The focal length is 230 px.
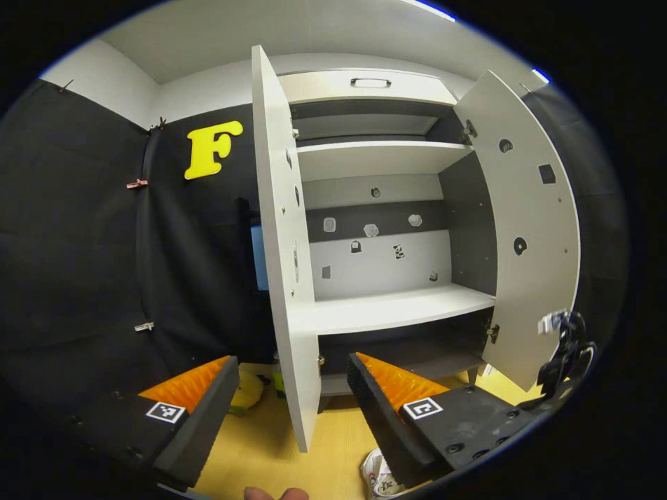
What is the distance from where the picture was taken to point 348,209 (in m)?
0.726

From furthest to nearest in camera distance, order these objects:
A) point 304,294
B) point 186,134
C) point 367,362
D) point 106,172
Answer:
point 186,134, point 106,172, point 304,294, point 367,362

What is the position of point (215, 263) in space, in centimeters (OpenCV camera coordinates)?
(-48.2, 6.4, 82.6)

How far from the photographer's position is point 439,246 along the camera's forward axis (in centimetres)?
74.0

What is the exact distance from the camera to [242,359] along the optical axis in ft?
2.728

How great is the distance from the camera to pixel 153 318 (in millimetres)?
688

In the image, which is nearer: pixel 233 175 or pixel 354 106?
pixel 354 106

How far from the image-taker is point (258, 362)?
845 millimetres

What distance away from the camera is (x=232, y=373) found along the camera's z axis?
4.70 inches

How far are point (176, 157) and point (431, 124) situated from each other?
1109 millimetres

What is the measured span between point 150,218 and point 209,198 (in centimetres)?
30.4

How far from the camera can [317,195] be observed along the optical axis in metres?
0.720

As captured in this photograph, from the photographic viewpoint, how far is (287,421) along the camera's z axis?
0.439m

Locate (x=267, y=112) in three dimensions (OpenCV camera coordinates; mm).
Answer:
(-65, -180, 203)

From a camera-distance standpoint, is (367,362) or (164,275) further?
(164,275)

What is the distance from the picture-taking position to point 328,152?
0.500 m

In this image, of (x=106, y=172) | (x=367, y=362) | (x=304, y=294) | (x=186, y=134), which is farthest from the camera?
(x=186, y=134)

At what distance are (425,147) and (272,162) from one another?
46.3 cm

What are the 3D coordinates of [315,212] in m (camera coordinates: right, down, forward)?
(-0.056, -0.139, 0.722)

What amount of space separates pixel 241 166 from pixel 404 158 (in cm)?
66.1

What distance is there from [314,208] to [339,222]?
0.319 ft

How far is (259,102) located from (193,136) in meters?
0.961

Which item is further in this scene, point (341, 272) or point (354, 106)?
point (341, 272)
